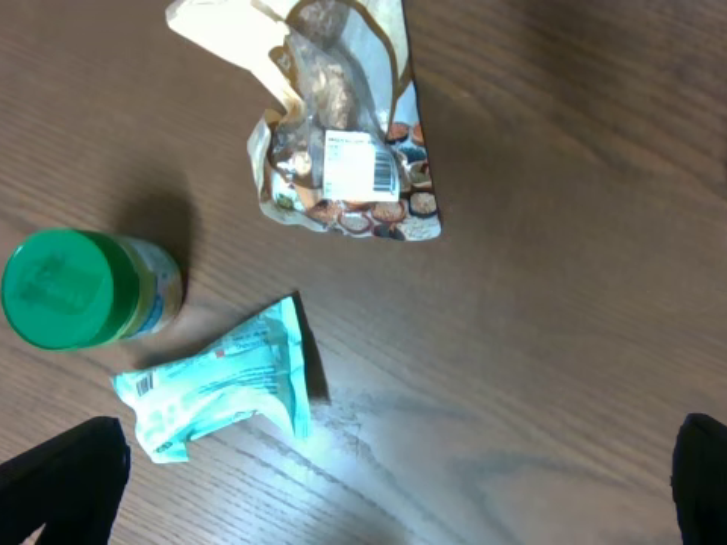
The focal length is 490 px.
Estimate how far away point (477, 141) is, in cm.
32.0
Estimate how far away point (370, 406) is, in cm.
32.2
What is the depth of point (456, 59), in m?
0.323
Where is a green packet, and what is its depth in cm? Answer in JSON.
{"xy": [240, 380], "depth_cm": 28.7}
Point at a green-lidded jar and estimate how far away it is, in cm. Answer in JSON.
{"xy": [91, 289], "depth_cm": 25.5}
